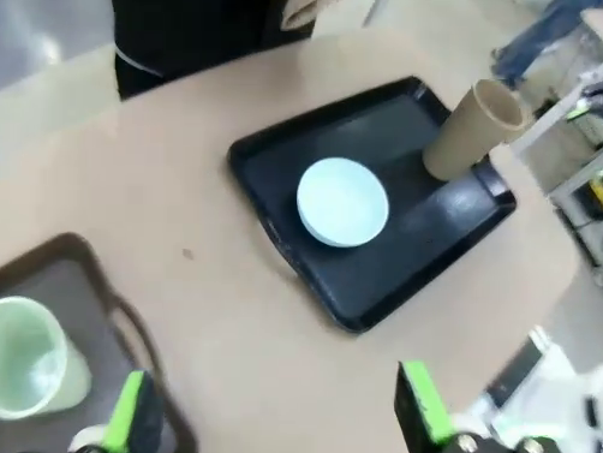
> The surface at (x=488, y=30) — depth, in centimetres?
269.1 centimeters.
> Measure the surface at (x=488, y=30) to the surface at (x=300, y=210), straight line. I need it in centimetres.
290.7 centimeters.
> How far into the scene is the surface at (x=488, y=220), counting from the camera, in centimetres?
64.4 centimeters.
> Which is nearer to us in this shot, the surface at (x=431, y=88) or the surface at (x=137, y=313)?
The surface at (x=137, y=313).
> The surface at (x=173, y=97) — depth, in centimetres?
59.1 centimeters.
